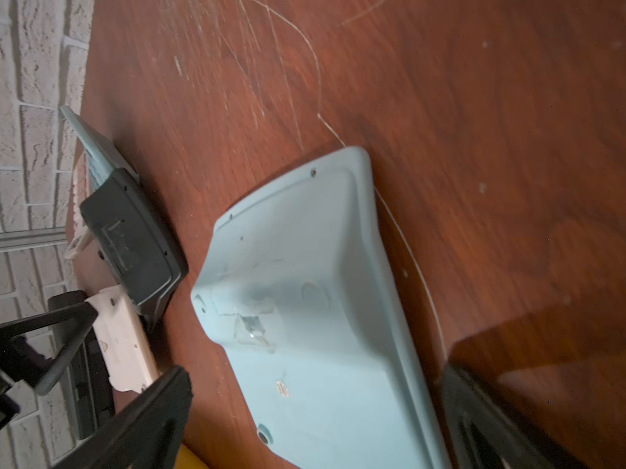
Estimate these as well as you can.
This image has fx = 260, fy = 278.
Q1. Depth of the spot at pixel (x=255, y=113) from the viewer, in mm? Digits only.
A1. 145

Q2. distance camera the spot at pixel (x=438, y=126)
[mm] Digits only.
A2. 87

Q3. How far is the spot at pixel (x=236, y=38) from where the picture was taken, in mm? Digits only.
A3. 146

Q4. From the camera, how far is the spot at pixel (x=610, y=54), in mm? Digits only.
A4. 60

